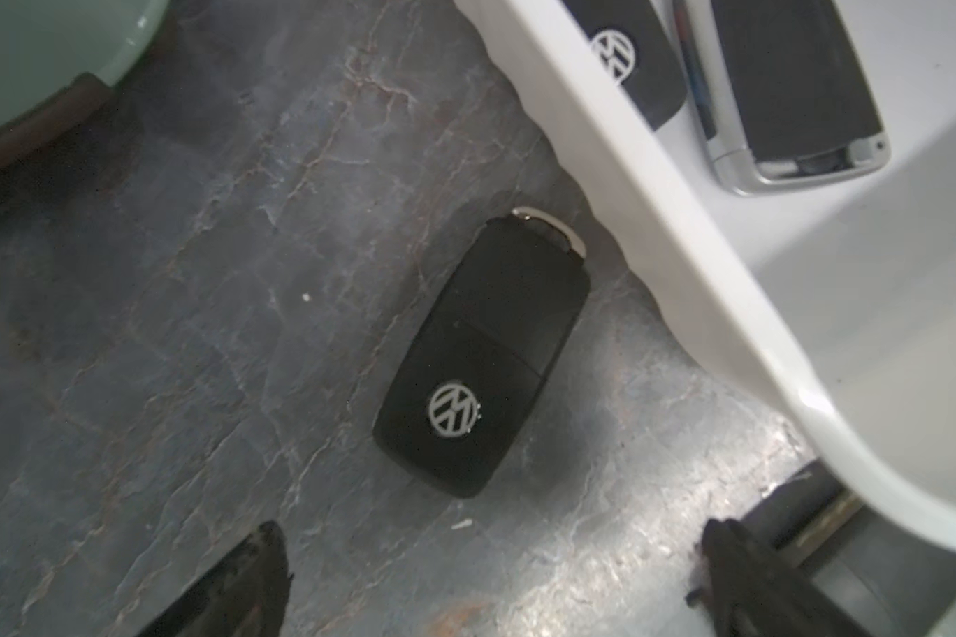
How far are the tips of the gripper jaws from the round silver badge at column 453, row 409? About 28 millimeters.
